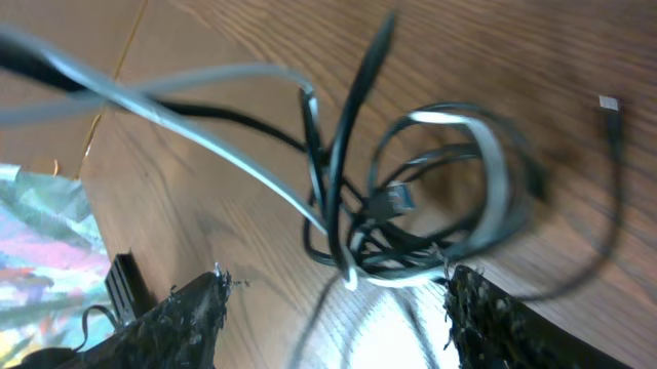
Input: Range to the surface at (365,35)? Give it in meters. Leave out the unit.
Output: 0.319
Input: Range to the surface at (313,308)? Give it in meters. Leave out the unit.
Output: 0.311
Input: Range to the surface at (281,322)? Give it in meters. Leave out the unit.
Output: 0.333
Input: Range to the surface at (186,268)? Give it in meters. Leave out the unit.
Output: 0.450
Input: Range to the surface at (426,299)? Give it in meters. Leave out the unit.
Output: 0.249
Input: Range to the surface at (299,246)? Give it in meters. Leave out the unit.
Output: 0.333
